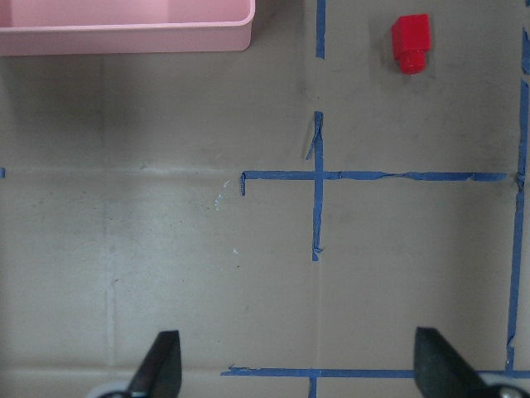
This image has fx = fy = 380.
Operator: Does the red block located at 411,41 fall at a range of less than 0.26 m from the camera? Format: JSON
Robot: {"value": false}
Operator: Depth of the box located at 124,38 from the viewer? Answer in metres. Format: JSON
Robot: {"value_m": 0.373}
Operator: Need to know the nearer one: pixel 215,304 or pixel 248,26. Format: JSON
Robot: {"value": "pixel 248,26"}
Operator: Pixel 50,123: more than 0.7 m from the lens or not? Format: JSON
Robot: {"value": false}
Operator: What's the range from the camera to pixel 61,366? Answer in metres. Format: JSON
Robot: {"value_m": 0.473}
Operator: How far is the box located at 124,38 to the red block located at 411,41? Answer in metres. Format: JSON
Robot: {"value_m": 0.293}
